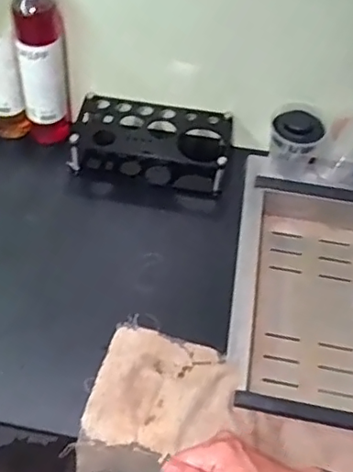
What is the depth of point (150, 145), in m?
0.877
